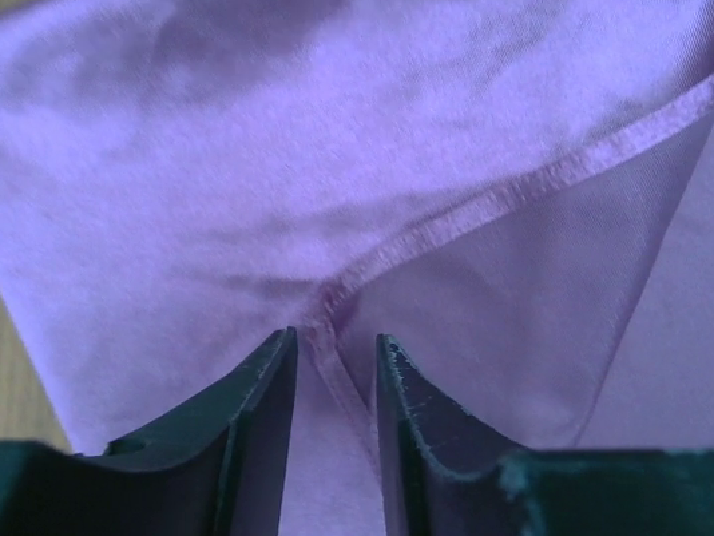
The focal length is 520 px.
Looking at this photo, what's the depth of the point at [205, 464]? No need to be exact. About 65 mm
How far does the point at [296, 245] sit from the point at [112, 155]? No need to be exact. About 65 mm
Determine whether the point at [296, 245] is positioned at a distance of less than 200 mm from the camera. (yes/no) Yes
